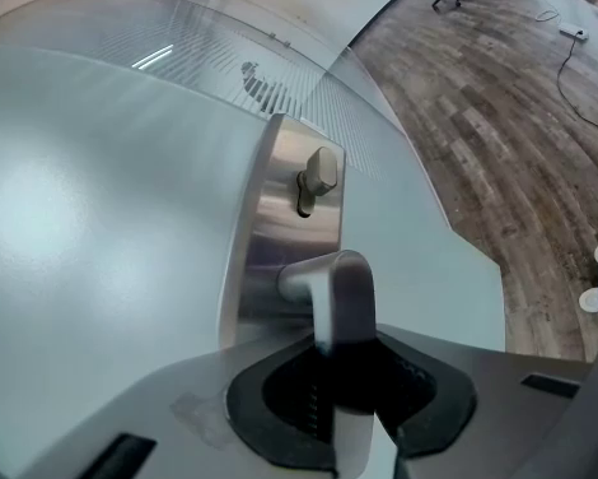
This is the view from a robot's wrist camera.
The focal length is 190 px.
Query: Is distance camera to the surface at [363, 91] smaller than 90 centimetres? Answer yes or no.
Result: No
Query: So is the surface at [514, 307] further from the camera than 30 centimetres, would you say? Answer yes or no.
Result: Yes
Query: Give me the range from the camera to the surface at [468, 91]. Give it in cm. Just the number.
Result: 78.2
